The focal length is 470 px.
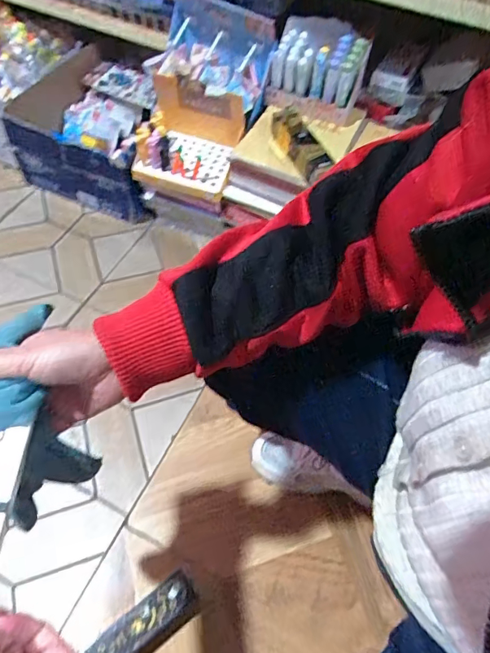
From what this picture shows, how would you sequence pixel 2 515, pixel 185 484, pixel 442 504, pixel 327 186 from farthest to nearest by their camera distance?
pixel 185 484 > pixel 327 186 > pixel 2 515 > pixel 442 504

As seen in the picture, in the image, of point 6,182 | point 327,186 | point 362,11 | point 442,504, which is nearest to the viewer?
point 442,504

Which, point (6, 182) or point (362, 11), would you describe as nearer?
point (362, 11)

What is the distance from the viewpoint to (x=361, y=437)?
1.603ft

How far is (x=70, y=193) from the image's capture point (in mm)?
1036

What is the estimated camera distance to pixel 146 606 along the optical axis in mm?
606

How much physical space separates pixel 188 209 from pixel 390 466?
0.710 metres

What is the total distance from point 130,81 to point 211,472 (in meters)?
0.911

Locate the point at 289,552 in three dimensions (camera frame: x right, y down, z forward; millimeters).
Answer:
(66, 335, 692)

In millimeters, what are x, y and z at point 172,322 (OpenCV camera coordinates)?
(-57, -3, 364)

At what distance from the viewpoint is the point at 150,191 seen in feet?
3.119

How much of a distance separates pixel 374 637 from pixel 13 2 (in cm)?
146.1

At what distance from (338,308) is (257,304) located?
0.219 ft

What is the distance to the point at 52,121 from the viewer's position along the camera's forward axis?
1.170 metres

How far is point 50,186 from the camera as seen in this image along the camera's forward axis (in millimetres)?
1039

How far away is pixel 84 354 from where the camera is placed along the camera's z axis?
1.114 feet

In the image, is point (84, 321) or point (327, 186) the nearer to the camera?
point (327, 186)

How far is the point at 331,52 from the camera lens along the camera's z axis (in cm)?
81.5

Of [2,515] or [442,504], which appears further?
[2,515]

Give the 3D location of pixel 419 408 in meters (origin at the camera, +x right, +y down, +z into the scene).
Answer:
(0.106, 0.050, 0.282)

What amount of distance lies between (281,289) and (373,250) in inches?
3.08

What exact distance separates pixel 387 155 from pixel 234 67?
653 mm

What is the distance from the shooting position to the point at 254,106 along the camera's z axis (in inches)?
34.41
